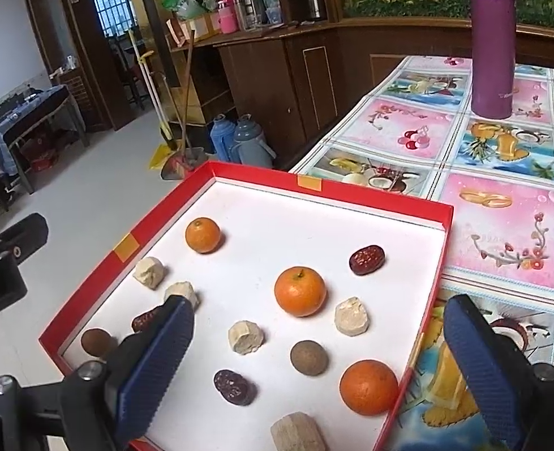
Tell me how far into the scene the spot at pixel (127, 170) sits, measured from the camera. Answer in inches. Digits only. 98.9
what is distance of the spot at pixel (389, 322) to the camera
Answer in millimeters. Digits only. 227
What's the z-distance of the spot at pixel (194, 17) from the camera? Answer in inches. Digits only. 65.4
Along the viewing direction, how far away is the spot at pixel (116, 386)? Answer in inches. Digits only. 2.8
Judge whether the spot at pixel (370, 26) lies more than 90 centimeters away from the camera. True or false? true
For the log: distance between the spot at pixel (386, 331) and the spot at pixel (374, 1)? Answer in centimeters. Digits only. 145.6
